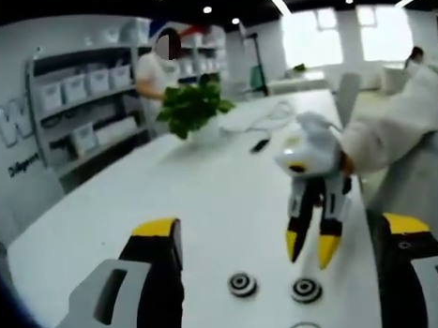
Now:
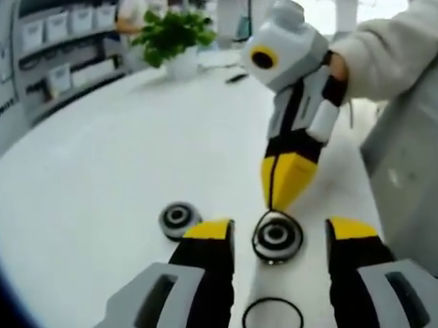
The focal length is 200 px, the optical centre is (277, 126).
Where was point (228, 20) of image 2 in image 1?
[238, 66]
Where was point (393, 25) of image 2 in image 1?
[383, 123]
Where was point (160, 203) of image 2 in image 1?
[222, 272]
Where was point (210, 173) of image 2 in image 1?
[255, 247]
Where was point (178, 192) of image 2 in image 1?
[234, 263]
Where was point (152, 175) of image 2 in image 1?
[210, 251]
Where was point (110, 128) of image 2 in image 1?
[156, 206]
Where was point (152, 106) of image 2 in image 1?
[189, 181]
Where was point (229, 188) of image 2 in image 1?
[270, 257]
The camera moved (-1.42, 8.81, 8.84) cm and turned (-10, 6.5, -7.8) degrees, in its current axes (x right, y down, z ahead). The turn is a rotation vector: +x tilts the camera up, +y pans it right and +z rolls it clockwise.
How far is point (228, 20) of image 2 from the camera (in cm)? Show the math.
Same point in image 1: (238, 66)
Lens distortion: too large to triangulate
Estimated depth ≈ 457.6 cm
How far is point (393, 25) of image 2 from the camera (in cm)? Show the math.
Same point in image 1: (383, 123)
Lens distortion: too large to triangulate
Estimated depth ≈ 19.6 cm
